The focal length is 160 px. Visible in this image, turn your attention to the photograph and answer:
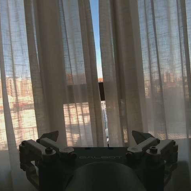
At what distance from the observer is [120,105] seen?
0.98 m

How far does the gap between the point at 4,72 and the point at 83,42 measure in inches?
22.53

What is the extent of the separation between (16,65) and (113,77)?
64.0 cm

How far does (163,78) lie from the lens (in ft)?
3.30

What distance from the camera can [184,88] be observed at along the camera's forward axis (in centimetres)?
100.9

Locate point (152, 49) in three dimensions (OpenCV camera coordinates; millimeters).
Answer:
(358, -292, 1006)

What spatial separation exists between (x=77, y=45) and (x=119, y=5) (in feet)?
1.16

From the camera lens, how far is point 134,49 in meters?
0.99

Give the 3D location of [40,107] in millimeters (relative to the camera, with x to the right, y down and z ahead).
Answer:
(-334, 71, 934)

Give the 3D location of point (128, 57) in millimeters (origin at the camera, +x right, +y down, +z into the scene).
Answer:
(205, -236, 988)

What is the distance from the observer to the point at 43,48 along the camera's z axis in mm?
937

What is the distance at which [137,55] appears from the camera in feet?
3.27

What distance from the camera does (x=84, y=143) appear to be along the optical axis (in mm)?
970

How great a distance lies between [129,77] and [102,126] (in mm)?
342

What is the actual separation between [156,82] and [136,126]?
305 mm

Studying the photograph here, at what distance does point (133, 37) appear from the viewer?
993mm

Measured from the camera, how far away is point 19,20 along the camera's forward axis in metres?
1.03

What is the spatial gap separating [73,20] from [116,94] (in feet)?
1.77
